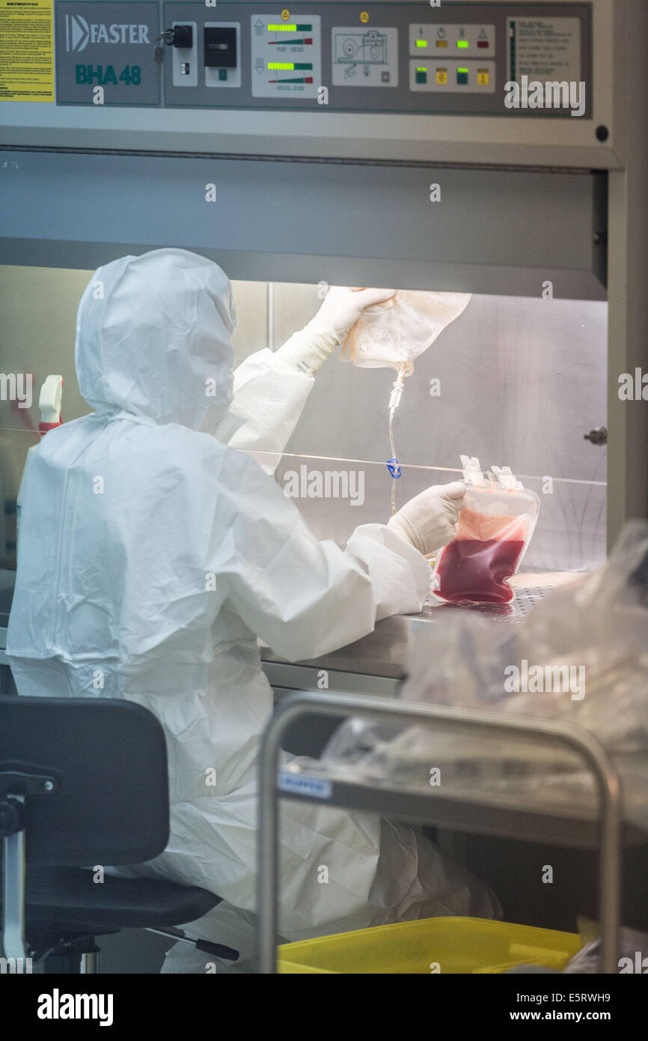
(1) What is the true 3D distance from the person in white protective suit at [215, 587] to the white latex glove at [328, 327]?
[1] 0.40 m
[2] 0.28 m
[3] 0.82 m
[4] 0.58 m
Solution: [4]
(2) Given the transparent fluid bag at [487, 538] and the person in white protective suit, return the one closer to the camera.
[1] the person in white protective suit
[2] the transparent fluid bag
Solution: [1]
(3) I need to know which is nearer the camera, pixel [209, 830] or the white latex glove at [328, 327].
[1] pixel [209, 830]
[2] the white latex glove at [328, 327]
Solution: [1]
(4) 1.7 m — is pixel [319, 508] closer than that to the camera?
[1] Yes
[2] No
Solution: [2]
